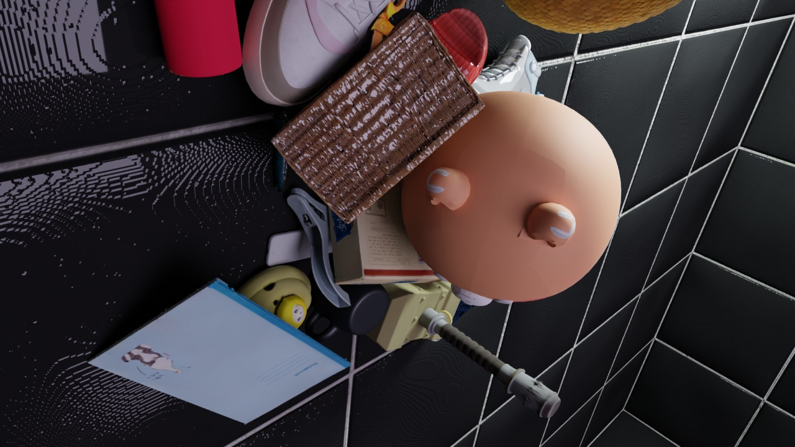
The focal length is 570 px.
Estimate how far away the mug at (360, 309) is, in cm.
80.5
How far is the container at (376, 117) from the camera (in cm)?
60.0
